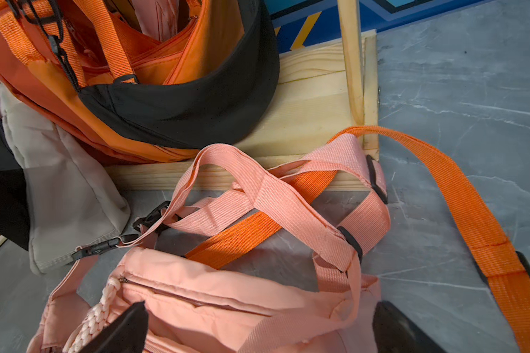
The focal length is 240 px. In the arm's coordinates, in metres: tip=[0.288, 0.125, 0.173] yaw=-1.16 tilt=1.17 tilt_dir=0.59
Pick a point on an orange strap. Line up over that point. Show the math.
Orange strap: pixel (480, 207)
Going straight down, the gripper lands at: (314, 344)
Error right in the picture ≈ 0.144 m
Error up in the picture ≈ 0.089 m
Picture right, in the arm's axes = (cos(yaw), sin(yaw)) = (cos(-1.16), sin(-1.16)) = (0.399, -0.917)
Picture up, in the arm's axes = (-sin(yaw), cos(yaw)) = (0.917, 0.399)
Move = error right · picture right + error up · picture up = 0.144 · (0.399, -0.917) + 0.089 · (0.917, 0.399) = (0.139, -0.097) m
New position = tip + move = (0.288, 0.125) + (0.139, -0.097) = (0.427, 0.028) m
Distance to move = √(0.139² + (-0.097)²) = 0.169 m
Already lined up (within 0.02 m)? 0.169 ≥ 0.02, so no
